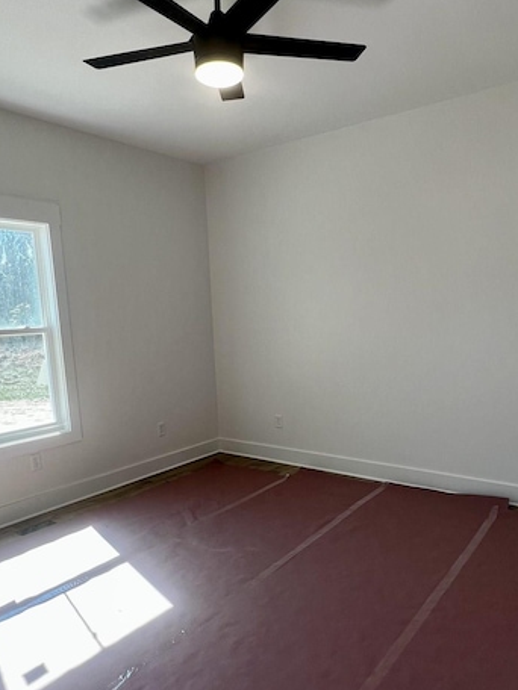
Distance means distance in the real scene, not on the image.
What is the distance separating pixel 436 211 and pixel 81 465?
3229 mm

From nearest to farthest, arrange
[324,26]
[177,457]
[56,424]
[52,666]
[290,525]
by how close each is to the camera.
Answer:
1. [52,666]
2. [324,26]
3. [290,525]
4. [56,424]
5. [177,457]

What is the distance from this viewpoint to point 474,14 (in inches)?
108

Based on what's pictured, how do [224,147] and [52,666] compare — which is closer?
[52,666]

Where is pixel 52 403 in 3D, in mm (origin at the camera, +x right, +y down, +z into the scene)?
(-1571, 468, 4030)

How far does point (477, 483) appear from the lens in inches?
149

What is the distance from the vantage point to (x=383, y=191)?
4148 millimetres

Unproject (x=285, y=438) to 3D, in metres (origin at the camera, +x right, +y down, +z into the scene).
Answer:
(0.24, 0.88, 4.82)

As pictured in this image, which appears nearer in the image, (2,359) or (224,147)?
(2,359)

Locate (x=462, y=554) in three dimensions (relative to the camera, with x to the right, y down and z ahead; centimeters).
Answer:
(116, 121, 293)

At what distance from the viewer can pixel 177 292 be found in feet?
16.1

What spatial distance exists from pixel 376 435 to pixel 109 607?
2495 millimetres

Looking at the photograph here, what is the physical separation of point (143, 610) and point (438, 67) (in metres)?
3.37

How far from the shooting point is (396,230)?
4.11 m

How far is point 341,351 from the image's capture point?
4.43m

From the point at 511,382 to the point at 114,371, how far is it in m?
2.97

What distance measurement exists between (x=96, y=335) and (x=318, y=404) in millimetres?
1912

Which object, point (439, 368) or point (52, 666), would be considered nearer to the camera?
point (52, 666)

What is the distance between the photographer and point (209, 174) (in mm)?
5143

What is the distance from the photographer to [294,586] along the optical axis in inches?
105

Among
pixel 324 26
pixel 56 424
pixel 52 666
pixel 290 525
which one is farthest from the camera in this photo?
pixel 56 424

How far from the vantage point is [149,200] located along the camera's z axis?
15.3ft

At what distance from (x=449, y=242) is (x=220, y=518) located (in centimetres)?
249
